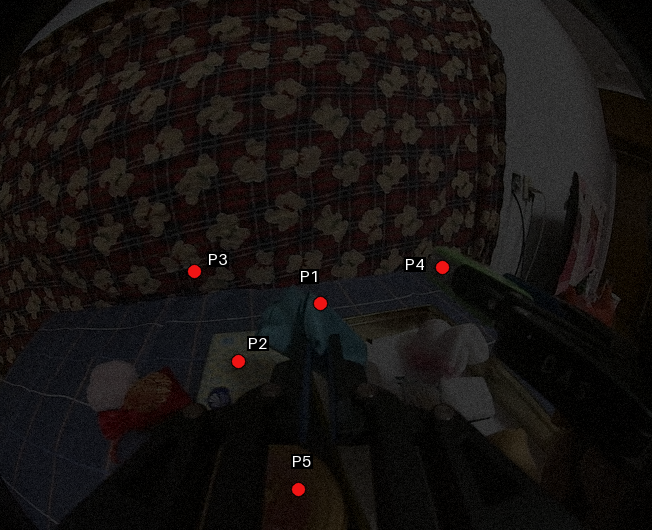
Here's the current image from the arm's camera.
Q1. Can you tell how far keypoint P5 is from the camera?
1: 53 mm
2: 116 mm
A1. 2

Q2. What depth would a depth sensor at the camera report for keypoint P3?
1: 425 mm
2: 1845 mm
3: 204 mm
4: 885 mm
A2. 1

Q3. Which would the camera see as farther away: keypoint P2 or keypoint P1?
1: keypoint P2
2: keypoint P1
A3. 1

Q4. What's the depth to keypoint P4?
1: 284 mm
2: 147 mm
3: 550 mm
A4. 2

